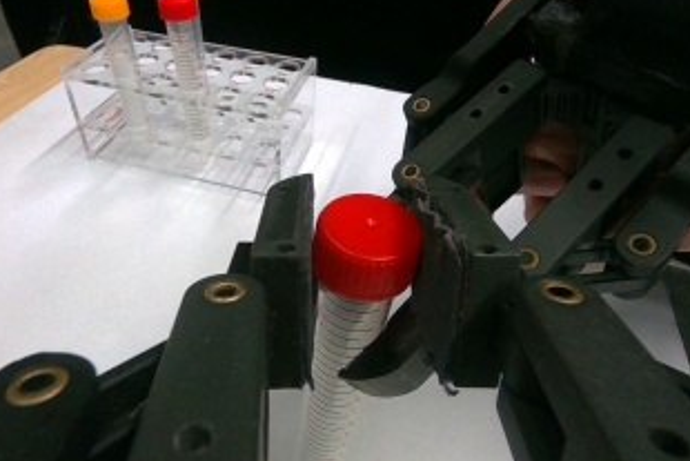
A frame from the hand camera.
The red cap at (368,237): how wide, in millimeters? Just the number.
20

